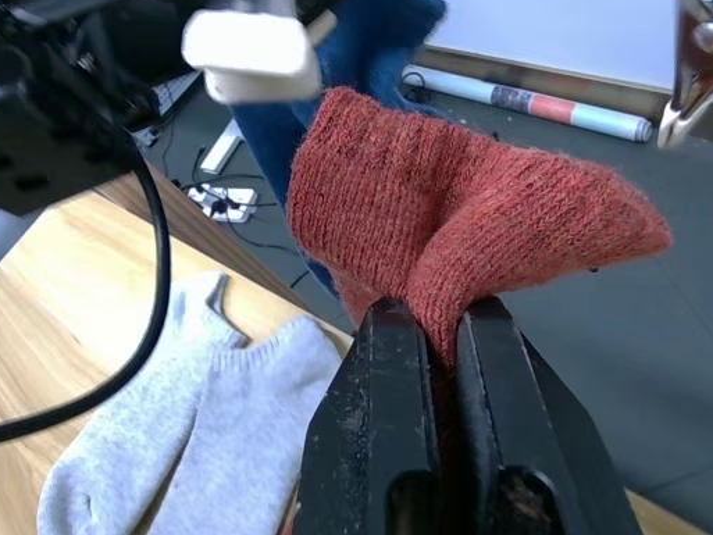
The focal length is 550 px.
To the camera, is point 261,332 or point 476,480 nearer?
point 476,480

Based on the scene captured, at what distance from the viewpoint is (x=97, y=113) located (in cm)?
11.2

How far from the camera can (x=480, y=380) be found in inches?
2.69

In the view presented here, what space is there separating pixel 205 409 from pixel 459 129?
0.955 ft

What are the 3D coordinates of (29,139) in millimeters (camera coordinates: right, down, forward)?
(-62, -25, 105)

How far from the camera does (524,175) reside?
0.296 ft

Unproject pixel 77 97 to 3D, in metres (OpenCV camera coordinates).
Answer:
(-0.054, -0.033, 0.107)

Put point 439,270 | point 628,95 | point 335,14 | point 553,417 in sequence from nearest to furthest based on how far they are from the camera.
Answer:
point 553,417, point 439,270, point 335,14, point 628,95

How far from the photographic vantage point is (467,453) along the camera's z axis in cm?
7.0

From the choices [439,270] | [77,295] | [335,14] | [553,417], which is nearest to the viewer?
[553,417]

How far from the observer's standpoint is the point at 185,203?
0.546 m

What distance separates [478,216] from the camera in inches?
3.54

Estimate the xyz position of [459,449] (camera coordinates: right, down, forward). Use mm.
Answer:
(14, 24, 73)

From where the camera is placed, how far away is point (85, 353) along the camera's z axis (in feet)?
1.359

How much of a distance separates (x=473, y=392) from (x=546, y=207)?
0.111 ft

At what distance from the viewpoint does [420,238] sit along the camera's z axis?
0.325 feet

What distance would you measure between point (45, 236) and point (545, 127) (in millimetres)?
987

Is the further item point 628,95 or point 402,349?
point 628,95

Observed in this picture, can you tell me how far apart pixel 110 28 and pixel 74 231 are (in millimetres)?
451

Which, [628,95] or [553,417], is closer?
[553,417]

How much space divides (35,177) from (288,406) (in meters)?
0.235

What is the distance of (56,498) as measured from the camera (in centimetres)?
33.4
